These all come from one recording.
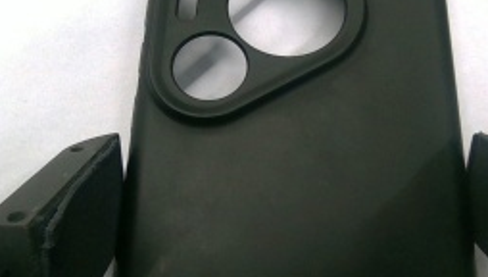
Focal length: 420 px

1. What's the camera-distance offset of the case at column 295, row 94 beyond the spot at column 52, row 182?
roughly 2.1 centimetres
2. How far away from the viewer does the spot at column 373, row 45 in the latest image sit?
roughly 9.3 centimetres
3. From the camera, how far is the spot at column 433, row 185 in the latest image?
roughly 8.4 centimetres
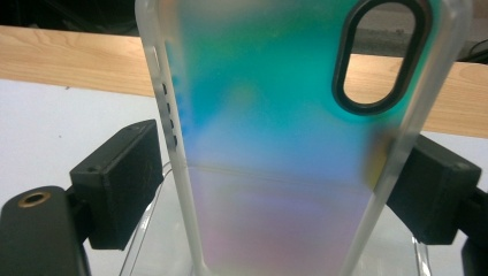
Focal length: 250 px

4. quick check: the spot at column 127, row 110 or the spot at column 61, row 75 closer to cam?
the spot at column 127, row 110
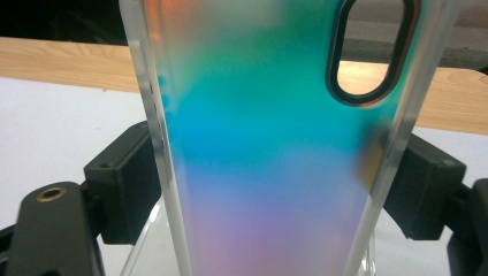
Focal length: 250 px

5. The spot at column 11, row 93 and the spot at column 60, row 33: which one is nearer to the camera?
the spot at column 11, row 93
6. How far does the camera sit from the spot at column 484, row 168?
roughly 18.3 centimetres
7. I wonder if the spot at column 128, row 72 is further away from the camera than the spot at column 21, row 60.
no
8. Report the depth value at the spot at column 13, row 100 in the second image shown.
roughly 23.6 centimetres
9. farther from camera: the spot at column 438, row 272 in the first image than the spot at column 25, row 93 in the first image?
no
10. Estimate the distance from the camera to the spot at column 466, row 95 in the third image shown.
roughly 24.3 centimetres
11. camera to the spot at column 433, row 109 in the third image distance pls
roughly 23.9 centimetres
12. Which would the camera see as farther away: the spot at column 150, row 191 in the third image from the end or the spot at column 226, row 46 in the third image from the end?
the spot at column 226, row 46 in the third image from the end
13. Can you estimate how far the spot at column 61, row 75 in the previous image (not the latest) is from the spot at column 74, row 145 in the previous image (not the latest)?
roughly 12.7 centimetres
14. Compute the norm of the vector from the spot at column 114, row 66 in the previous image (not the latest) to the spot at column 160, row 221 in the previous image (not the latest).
roughly 19.8 centimetres
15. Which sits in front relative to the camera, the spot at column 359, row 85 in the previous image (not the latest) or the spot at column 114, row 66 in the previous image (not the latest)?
the spot at column 359, row 85 in the previous image (not the latest)
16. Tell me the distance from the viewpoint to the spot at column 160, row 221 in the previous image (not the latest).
roughly 16.5 centimetres
